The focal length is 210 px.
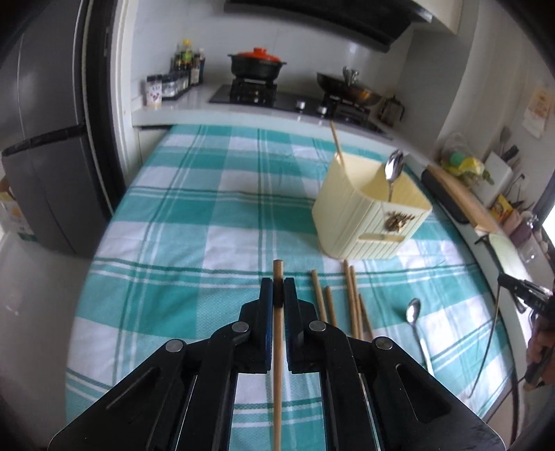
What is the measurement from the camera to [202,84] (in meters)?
0.852

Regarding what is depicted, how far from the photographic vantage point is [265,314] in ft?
0.273

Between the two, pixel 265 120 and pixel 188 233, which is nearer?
pixel 188 233

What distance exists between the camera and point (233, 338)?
0.066 meters

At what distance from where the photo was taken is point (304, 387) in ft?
0.630

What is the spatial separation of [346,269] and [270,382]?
7.93 inches

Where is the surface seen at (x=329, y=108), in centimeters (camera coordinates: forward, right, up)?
(84.7, 24.3, 55.3)

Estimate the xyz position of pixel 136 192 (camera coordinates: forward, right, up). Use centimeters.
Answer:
(34.5, -26.7, 7.2)

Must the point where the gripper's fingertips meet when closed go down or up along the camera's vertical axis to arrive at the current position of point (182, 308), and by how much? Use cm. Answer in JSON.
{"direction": "down", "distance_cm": 6.0}

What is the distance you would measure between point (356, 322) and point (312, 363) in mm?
233

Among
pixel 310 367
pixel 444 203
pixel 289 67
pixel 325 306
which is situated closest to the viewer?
pixel 310 367

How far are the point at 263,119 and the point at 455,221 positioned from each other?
2.253 feet

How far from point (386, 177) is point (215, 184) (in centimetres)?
32.8

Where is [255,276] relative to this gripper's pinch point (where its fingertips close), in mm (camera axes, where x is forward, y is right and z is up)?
(155, -27, -28)

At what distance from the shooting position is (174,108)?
0.545 m

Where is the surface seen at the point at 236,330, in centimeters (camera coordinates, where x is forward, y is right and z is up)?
(7.1, -1.4, -3.6)

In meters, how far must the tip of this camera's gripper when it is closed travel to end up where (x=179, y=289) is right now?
0.173

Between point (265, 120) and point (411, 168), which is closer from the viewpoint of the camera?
point (265, 120)

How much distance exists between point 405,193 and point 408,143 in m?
0.751

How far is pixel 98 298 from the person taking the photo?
20.0 centimetres

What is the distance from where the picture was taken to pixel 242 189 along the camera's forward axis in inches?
16.07

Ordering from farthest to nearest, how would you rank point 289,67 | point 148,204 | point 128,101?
point 289,67, point 128,101, point 148,204

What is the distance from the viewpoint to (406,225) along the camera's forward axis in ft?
0.941

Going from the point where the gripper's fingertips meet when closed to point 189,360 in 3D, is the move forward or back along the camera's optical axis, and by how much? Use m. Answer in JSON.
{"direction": "back", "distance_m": 0.071}

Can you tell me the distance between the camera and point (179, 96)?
636mm

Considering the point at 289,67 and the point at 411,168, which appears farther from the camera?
the point at 289,67

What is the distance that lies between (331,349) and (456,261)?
56.3 centimetres
